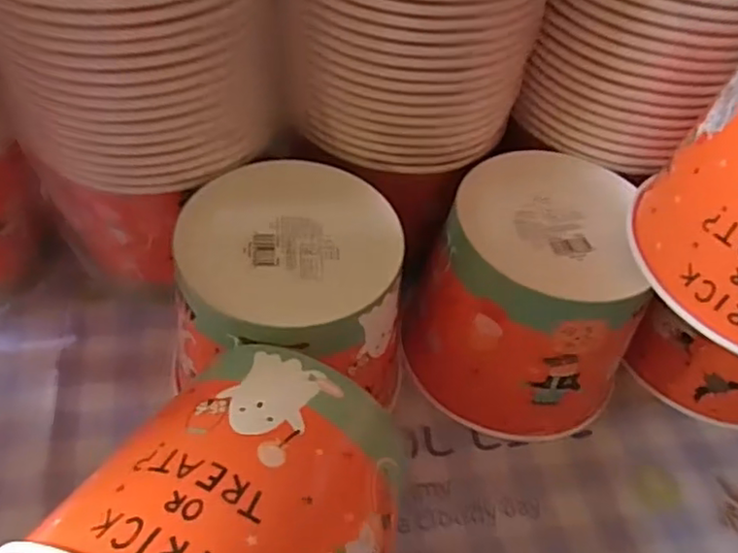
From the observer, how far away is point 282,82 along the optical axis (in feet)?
1.267

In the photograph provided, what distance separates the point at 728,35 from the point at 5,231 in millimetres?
467

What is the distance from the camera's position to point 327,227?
1.260 feet

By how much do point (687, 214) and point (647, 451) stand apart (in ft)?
0.623

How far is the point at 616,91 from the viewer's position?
1.317 ft

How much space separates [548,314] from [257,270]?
0.165 metres

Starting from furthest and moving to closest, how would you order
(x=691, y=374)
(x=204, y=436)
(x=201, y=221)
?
(x=691, y=374)
(x=201, y=221)
(x=204, y=436)

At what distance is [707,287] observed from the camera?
33.6 centimetres

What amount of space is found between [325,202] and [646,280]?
7.55 inches

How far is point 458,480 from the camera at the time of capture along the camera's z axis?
1.380ft

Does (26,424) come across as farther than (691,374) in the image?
No

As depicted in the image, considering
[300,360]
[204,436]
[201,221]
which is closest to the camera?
[204,436]

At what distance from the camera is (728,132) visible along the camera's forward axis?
1.031 feet

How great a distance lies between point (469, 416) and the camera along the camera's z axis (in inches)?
17.50

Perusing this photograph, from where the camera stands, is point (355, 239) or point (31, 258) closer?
point (355, 239)

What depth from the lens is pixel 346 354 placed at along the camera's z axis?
1.155 feet

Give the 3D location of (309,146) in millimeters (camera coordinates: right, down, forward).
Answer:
(-39, -84, 410)

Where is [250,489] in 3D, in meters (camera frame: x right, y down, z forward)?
(-0.048, 0.085, 0.254)

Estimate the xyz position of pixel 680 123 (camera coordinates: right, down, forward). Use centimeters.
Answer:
(18.8, -9.3, 39.2)

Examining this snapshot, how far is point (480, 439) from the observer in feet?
1.450

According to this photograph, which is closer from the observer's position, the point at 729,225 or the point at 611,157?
the point at 729,225

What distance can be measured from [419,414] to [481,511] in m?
0.076

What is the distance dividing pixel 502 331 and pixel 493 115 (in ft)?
0.453
